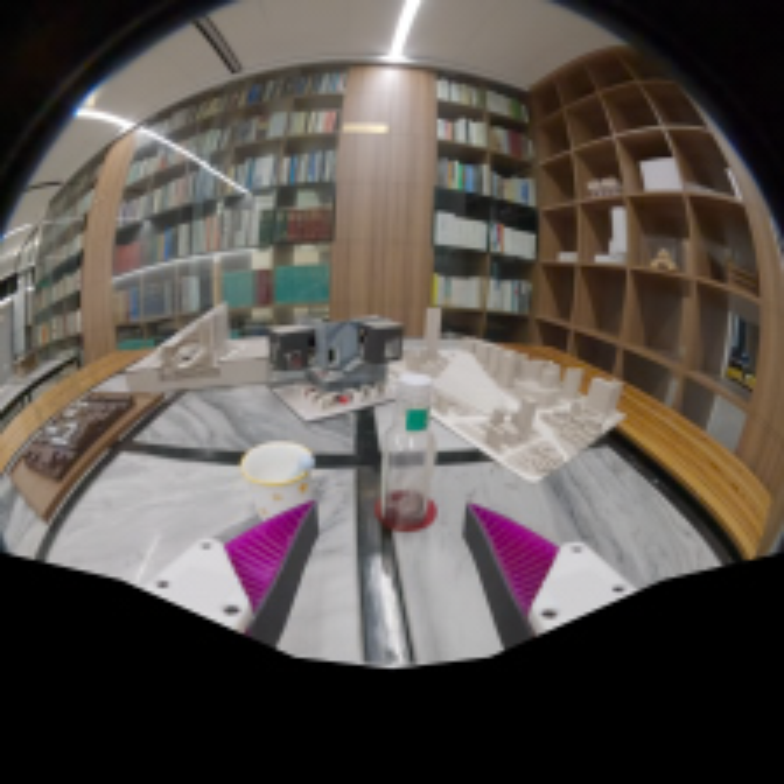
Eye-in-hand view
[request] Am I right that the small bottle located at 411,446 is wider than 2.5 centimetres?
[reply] Yes
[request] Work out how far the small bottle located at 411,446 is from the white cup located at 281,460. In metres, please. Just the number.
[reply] 0.196
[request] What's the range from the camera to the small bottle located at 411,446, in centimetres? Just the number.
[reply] 34.2
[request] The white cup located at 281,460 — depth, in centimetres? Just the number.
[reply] 41.2
